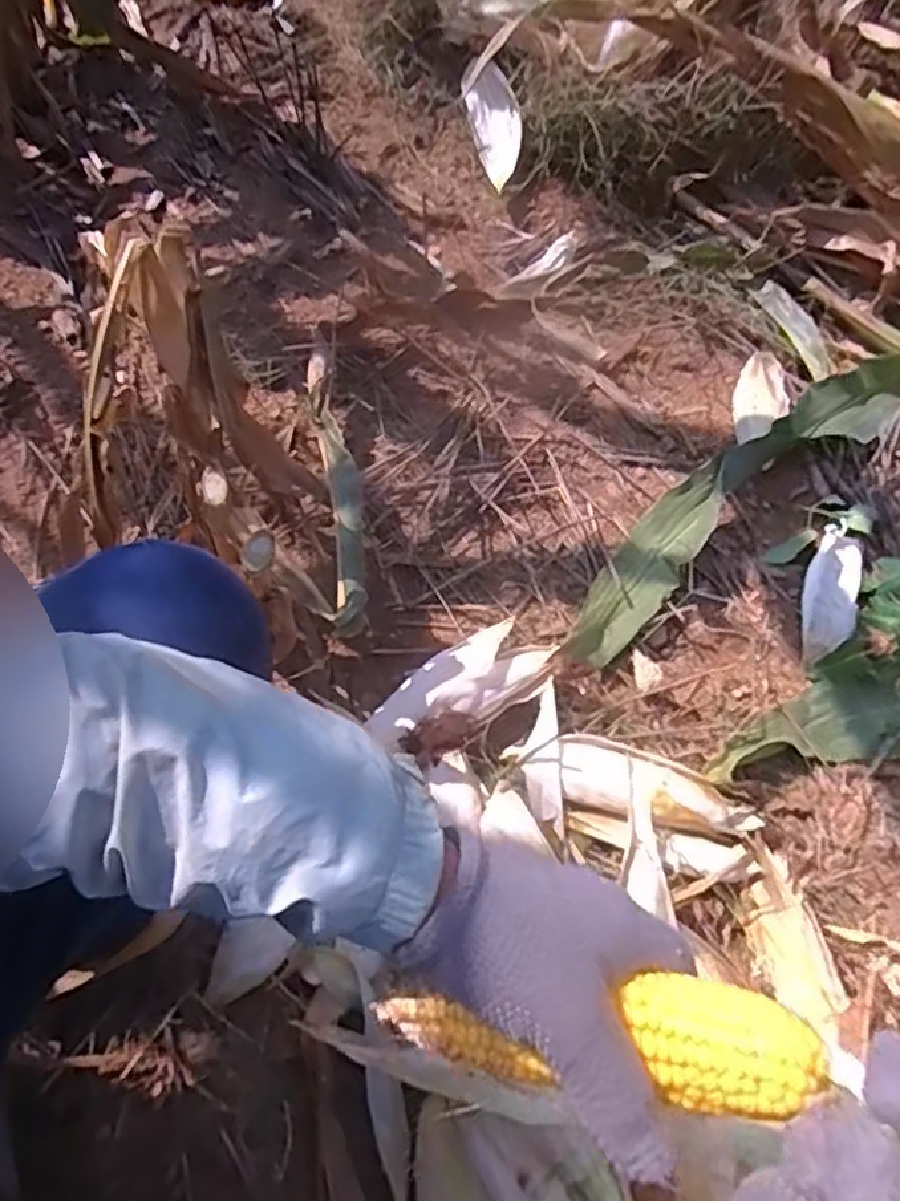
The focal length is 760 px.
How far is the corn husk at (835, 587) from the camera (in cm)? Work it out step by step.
Edge pixels: (828, 524), (810, 668)
Actual size ~ 16.1 cm
Apparent size = sqrt((828 - 810)**2 + (668 - 524)**2) = 145 px
Depth = focal length * actual size / apparent size = 760 * 16.1 / 145 = 84.4 cm
